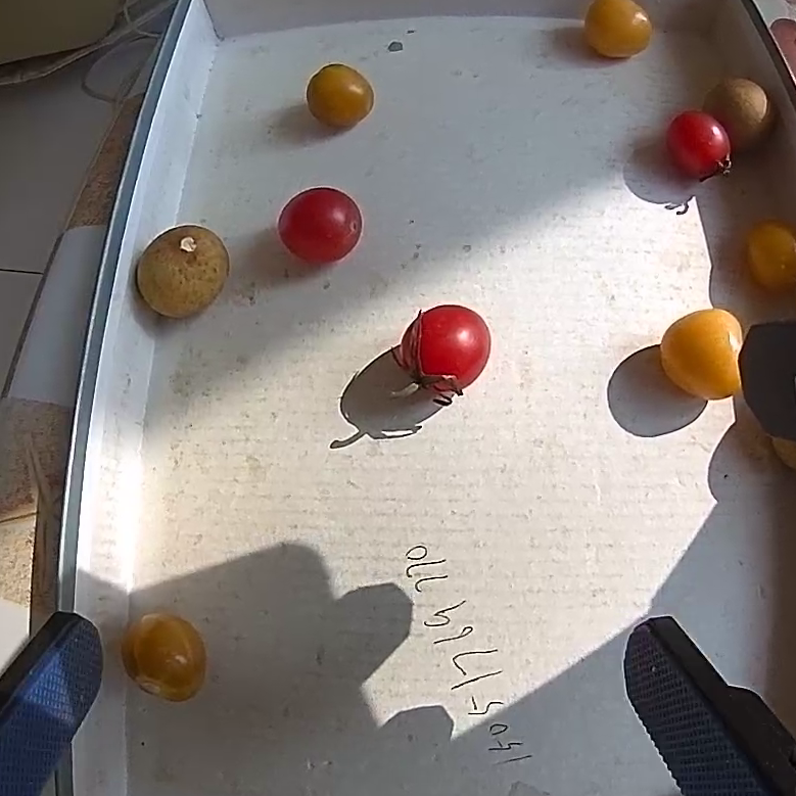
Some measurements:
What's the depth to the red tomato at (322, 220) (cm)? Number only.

16.7

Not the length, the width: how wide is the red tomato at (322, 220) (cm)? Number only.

2.4

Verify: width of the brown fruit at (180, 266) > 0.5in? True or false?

True.

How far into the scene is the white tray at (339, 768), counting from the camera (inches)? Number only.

6.0

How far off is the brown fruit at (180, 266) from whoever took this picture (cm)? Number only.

16.7

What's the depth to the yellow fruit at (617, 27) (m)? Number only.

0.173

